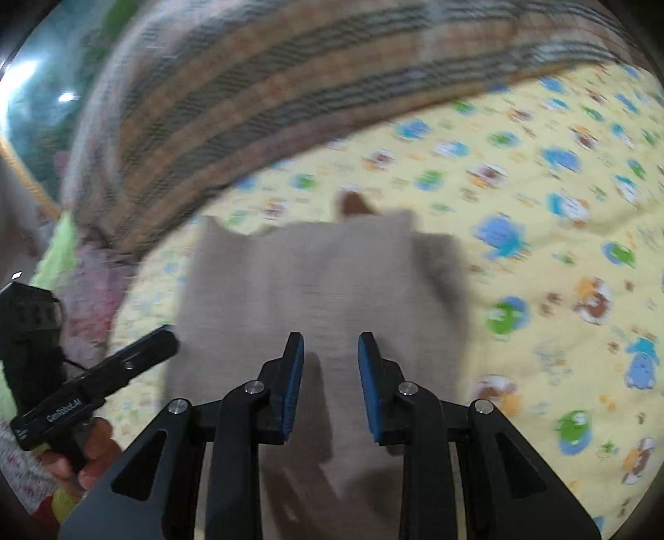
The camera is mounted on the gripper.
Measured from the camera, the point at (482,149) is 18.1 cm away.
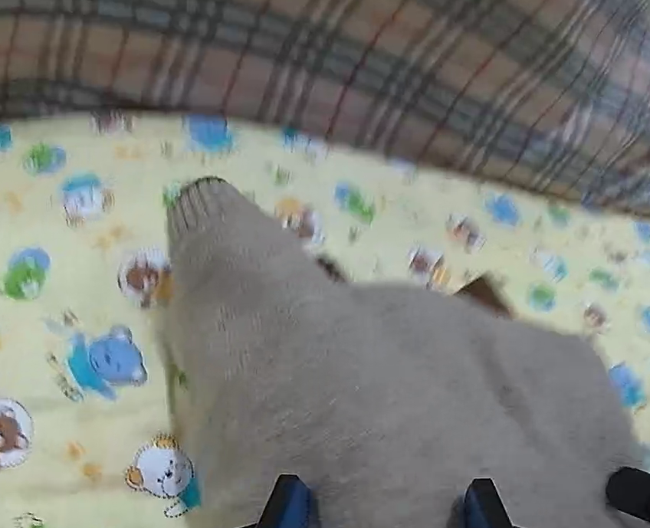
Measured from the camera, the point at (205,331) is 15.8 cm away.
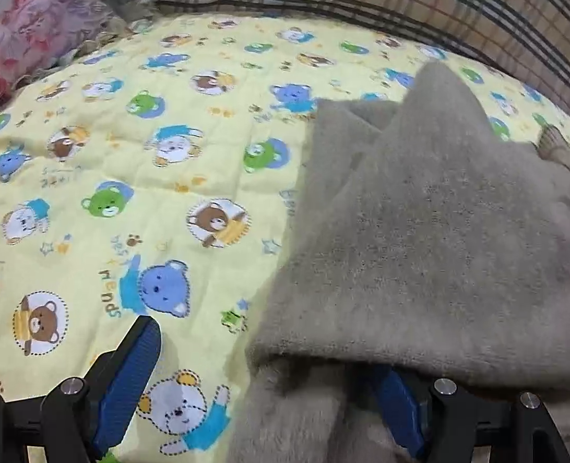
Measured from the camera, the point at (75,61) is 22.2 cm away.
